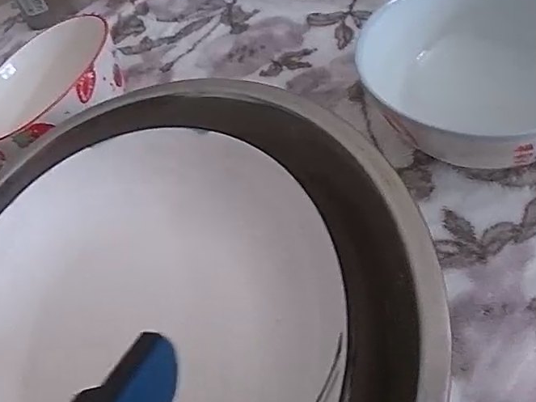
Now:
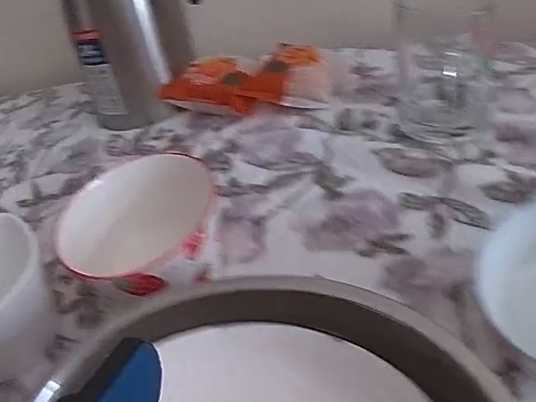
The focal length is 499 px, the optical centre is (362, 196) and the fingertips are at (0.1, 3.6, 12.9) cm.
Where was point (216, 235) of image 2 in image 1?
[114, 79]
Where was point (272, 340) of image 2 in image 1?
[144, 148]
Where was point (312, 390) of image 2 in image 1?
[185, 190]
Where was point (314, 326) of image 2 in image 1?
[182, 124]
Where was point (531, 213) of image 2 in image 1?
out of view
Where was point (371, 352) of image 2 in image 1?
[237, 138]
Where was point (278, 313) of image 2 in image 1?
[150, 120]
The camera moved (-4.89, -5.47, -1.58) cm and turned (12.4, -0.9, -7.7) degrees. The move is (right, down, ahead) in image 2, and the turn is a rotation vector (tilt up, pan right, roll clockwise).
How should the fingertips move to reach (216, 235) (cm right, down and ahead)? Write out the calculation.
Same point in image 1: (114, 79)
Lens distortion: too large to triangulate
Depth by eye ≈ 29.8 cm
Right of the camera ≈ -9.0 cm
Down from the camera ≈ 2.4 cm
Offset = (right, down, depth) − fingertips = (-9.0, 2.4, 29.8) − (0.1, 3.6, 12.9) = (-9.1, -1.2, 16.9) cm
Is that point where the fingertips would close? no
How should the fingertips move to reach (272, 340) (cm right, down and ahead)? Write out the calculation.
Same point in image 1: (144, 148)
Lens distortion: too large to triangulate
Depth by eye ≈ 21.3 cm
Right of the camera ≈ -4.0 cm
Down from the camera ≈ 6.4 cm
Offset = (right, down, depth) − fingertips = (-4.0, 6.4, 21.3) − (0.1, 3.6, 12.9) = (-4.1, 2.8, 8.4) cm
Is that point where the fingertips would close? no
